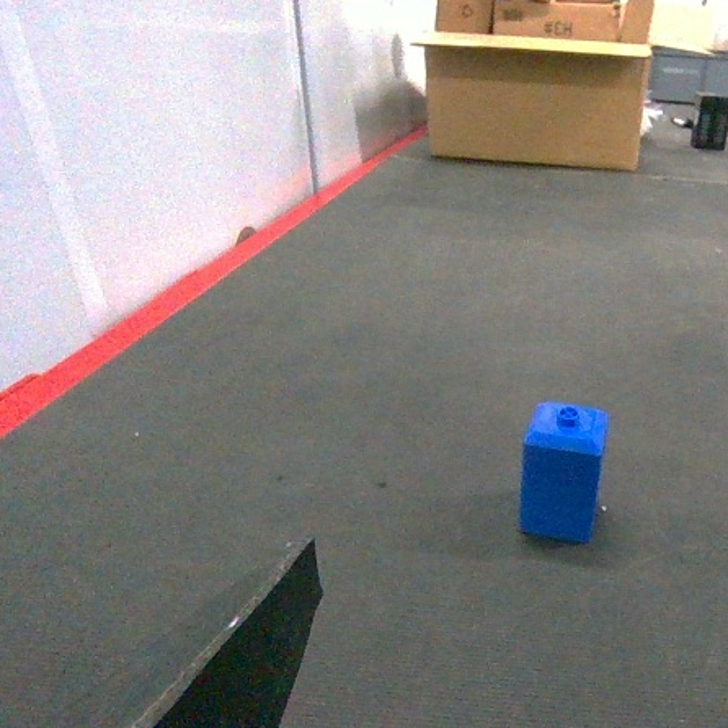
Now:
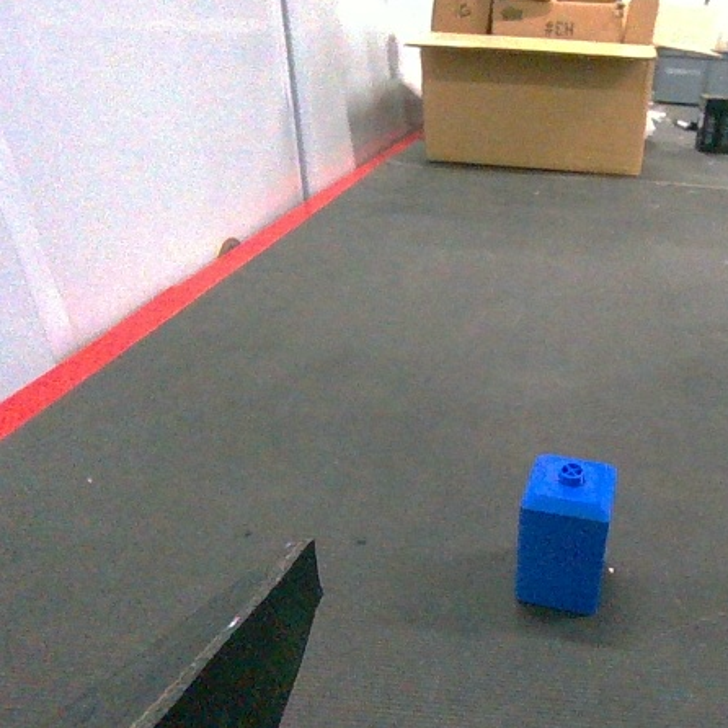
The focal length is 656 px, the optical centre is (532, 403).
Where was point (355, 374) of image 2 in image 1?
[369, 347]
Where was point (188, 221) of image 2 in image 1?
[209, 209]
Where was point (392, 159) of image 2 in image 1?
[397, 154]
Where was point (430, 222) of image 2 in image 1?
[435, 213]
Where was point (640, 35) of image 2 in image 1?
[636, 34]
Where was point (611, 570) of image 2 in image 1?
[604, 508]
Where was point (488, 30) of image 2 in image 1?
[490, 30]
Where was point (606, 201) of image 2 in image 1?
[603, 194]
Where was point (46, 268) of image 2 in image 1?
[85, 249]
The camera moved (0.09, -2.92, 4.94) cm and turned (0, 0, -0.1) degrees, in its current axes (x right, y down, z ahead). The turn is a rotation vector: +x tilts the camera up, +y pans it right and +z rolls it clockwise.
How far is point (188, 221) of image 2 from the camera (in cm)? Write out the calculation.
Same point in image 1: (209, 209)
Lens distortion: small
Corrected for the turn = (209, 209) rotated by (0, 0, 0.1) degrees = (209, 208)
Disparity in x = 209 - 188 = 21 px
Pixels from centre = 209 - 532 = -323 px
Depth = (focal length * move right - pixels from centre * move ahead) / disparity = (656 * 0.09 - (-323) * 4.94) / 21 = (59.04 - (-1595.62)) / 21 = 1654.66 / 21 = 78.8 cm
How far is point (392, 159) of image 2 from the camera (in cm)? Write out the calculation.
Same point in image 1: (397, 154)
Lens distortion: small
Corrected for the turn = (397, 154) rotated by (0, 0, 0.1) degrees = (397, 154)
Disparity in x = 397 - 392 = 5 px, too small to triangulate
Depth ≈ 142.4 cm
